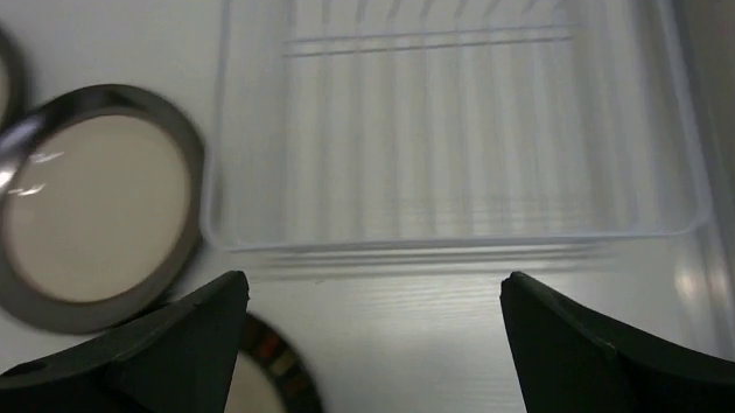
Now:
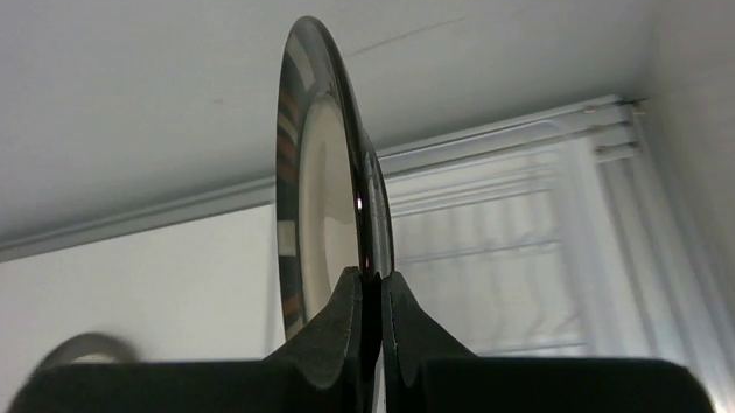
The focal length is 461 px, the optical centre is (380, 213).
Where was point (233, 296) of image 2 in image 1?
out of view
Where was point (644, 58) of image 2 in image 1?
out of view
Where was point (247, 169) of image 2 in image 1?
out of view
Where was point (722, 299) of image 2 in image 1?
[692, 15]
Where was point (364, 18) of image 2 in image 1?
out of view
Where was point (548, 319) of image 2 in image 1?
[531, 16]
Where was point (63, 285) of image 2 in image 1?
out of view
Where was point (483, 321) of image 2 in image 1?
[461, 15]
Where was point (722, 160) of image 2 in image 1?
out of view
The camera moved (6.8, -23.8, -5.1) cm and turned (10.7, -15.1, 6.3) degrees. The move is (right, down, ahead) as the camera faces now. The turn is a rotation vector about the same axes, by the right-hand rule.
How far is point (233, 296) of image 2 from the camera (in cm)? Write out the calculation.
Match in image 1: out of view, so can't triangulate
Estimated depth: about 60.7 cm
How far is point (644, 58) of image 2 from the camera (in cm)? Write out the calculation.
Match in image 1: out of view, so can't triangulate
Estimated depth: about 51.5 cm
